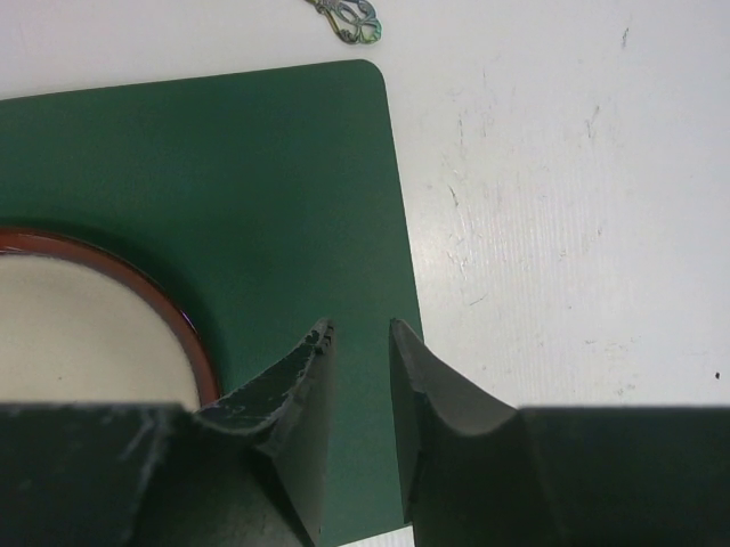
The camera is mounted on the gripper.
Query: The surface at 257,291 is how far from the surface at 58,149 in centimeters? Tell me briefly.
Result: Roughly 12.6 cm in a straight line.
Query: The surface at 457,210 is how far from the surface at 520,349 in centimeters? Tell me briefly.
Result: Roughly 10.3 cm in a straight line.
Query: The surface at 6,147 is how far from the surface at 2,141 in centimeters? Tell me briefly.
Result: Roughly 0.3 cm in a straight line.
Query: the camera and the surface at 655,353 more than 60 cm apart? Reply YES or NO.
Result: NO.
